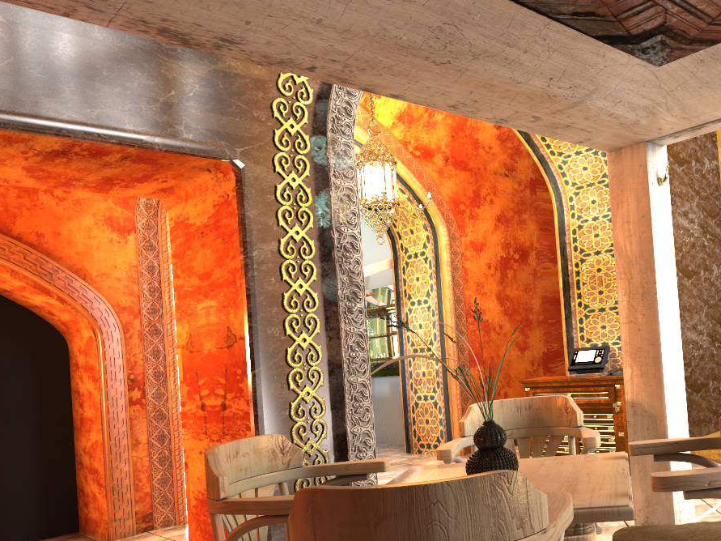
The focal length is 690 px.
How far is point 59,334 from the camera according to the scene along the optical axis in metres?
7.74

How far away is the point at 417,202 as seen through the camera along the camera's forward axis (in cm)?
972

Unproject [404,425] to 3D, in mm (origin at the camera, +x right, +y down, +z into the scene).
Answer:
(657, 2295, 10249)

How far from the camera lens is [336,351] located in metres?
4.73

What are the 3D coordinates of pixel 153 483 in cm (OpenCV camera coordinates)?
(-191, 206, 716)

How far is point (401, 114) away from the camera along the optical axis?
9.38m

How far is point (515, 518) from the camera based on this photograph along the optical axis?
1.53m

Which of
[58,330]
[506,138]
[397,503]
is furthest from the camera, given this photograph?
[506,138]

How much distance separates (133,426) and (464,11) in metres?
5.93

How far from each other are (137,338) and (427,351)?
3.96 m

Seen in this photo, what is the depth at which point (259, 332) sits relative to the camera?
446 centimetres

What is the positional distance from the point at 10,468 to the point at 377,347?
5.64m

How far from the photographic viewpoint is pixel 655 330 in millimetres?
3342

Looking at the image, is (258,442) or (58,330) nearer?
(258,442)

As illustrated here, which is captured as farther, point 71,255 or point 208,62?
point 71,255

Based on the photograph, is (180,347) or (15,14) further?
(180,347)

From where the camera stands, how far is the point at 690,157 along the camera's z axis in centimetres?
784

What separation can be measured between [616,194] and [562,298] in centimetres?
441

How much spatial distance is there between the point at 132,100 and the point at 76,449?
179 inches

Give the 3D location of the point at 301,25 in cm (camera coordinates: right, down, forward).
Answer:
(-17, -72, 222)

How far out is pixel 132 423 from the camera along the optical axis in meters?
7.16

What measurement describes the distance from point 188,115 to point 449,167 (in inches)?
234

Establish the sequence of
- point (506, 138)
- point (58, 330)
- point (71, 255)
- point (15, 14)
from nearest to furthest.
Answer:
point (15, 14) → point (71, 255) → point (58, 330) → point (506, 138)
